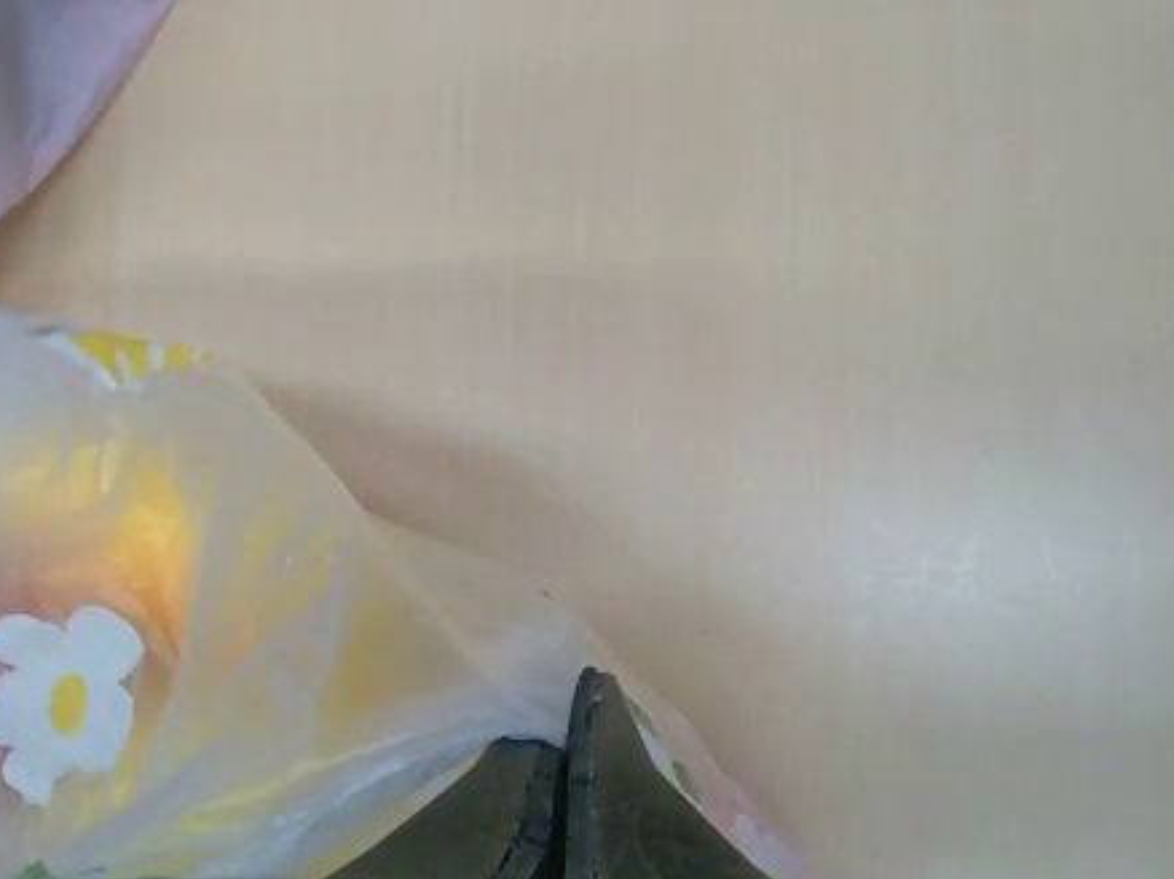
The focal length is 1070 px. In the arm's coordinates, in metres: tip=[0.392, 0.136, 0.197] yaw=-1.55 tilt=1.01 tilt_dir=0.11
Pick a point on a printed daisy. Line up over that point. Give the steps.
Printed daisy: at (57, 711)
Where the gripper would land: (666, 692)
Error right in the image ≈ -0.149 m
Error up in the image ≈ -0.004 m
Image right, in the arm's axes = (cos(yaw), sin(yaw)) = (cos(-1.55), sin(-1.55)) = (0.021, -1.000)
Image up, in the arm's axes = (-sin(yaw), cos(yaw)) = (1.000, 0.021)
Move = error right * image right + error up * image up = -0.149 * (0.021, -1.000) + (-0.004) * (1.000, 0.021) = (-0.007, 0.149) m
Goal = tip + move = (0.392, 0.136) + (-0.007, 0.149) = (0.385, 0.285) m
Distance to move = sqrt((-0.007)^2 + 0.149^2) = 0.149 m
Lined up before the move (within 0.02 m)? 0.149 >= 0.02, so no
